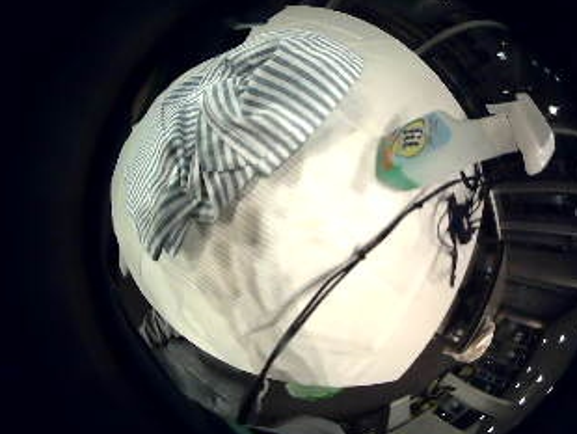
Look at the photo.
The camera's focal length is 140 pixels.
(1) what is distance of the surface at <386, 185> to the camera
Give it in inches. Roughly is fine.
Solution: about 6 in
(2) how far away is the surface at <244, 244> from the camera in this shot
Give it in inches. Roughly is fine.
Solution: about 6 in
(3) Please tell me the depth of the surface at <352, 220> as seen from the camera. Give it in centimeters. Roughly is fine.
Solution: about 16 cm
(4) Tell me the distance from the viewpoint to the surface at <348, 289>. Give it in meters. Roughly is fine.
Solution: about 0.16 m
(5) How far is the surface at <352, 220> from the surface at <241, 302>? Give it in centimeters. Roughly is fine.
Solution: about 17 cm
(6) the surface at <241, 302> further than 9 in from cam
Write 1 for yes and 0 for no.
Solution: 0
